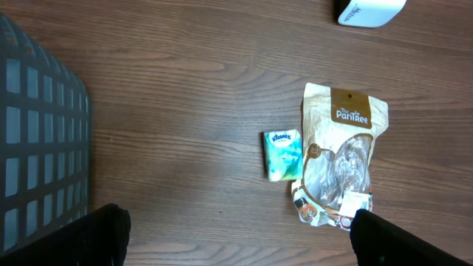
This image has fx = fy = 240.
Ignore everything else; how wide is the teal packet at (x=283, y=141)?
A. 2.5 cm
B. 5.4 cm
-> B. 5.4 cm
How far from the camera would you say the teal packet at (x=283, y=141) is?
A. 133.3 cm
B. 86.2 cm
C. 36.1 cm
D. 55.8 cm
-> C. 36.1 cm
